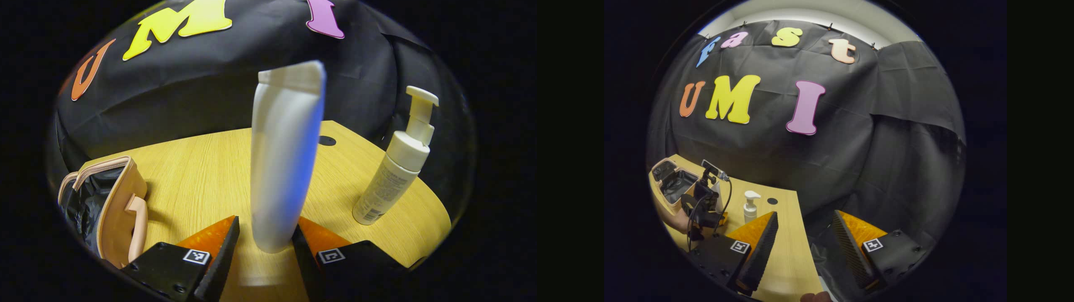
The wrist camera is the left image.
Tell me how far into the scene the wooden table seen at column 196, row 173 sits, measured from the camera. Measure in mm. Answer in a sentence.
The depth of the wooden table seen at column 196, row 173 is 225 mm.
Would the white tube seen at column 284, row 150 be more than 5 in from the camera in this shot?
No
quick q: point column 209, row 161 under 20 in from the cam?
Yes
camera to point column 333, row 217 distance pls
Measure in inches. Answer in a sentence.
Point column 333, row 217 has a depth from the camera of 5.9 in.
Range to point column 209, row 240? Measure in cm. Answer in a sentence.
The distance between the lens and point column 209, row 240 is 8.2 cm.
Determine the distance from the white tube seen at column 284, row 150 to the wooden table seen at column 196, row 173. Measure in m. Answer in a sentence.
A string stretched from the white tube seen at column 284, row 150 to the wooden table seen at column 196, row 173 would measure 0.214 m.
